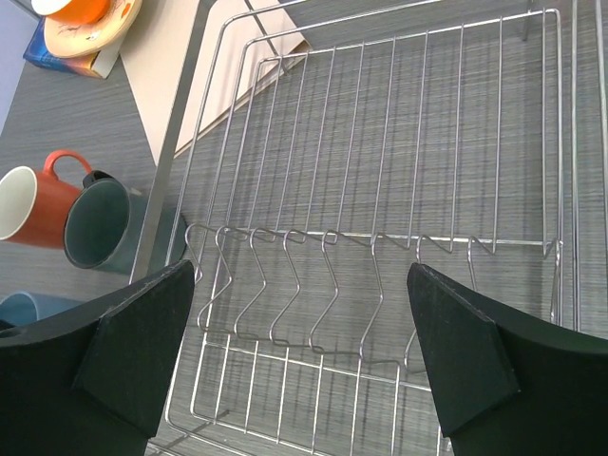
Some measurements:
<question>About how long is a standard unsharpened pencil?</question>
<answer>About 19 cm (7.5 inches)</answer>
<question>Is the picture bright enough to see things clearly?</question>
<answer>Yes, it's evenly lit and clear</answer>
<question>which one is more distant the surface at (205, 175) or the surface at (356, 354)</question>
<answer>The surface at (205, 175) is the farther one.</answer>
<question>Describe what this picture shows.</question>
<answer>Two dark gripper fingers reach over an empty metal wire rack on a grey wood-look surface, with a few mugs lying off to the left.</answer>
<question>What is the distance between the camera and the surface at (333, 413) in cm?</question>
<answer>About 30.2 centimeters.</answer>
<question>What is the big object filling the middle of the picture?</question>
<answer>A metal wire dish rack</answer>
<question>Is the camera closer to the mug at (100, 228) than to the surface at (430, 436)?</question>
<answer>No.</answer>
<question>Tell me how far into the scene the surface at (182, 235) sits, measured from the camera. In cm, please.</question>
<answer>About 41.4 centimeters from the camera.</answer>
